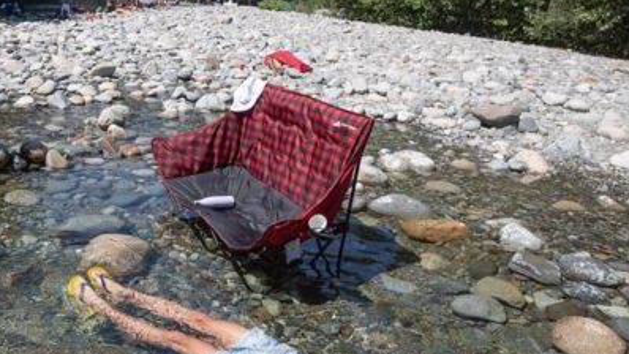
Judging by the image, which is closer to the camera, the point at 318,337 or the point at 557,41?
the point at 318,337

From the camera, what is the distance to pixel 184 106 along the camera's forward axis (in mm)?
9400

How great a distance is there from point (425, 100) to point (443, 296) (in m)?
6.27

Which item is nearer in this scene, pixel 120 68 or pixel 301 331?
pixel 301 331

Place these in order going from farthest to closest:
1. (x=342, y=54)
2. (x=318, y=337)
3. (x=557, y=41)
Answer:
(x=557, y=41), (x=342, y=54), (x=318, y=337)

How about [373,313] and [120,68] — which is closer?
[373,313]

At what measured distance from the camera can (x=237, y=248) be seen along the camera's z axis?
397cm

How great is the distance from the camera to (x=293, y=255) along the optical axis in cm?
428

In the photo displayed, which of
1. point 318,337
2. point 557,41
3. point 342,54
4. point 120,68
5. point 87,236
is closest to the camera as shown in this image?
point 318,337

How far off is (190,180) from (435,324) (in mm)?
2351

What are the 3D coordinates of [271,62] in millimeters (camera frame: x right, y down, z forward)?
(-1014, -2621, 12463)

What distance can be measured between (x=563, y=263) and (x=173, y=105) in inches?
252

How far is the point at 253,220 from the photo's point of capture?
4531 millimetres

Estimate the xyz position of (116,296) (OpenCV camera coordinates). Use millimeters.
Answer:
(-1380, 826, 3771)

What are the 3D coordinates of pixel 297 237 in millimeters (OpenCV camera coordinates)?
(-144, 423, 4100)

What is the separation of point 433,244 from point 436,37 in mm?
15787

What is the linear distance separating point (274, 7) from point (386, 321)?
48.3m

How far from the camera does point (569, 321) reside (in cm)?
421

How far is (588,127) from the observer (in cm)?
898

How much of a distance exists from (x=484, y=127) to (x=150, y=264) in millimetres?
6286

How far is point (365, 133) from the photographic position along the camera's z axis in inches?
164

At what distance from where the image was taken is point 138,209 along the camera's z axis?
17.4ft

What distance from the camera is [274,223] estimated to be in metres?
4.17
